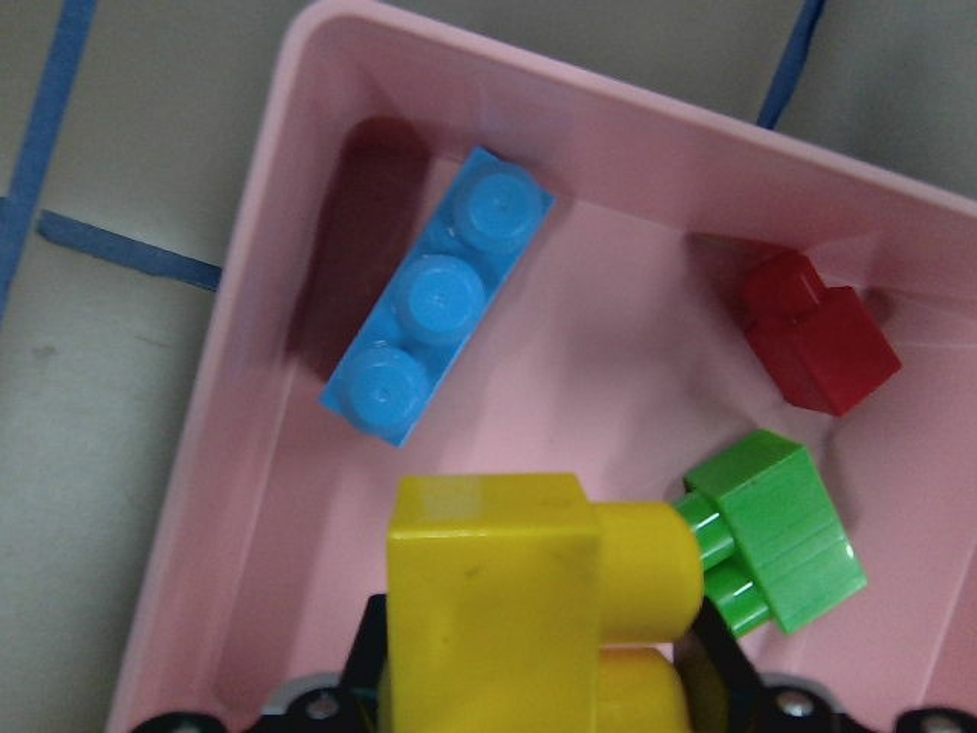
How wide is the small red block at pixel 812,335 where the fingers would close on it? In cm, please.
4.2 cm
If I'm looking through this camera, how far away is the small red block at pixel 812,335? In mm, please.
245 mm
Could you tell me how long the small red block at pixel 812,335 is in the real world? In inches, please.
2.3 in
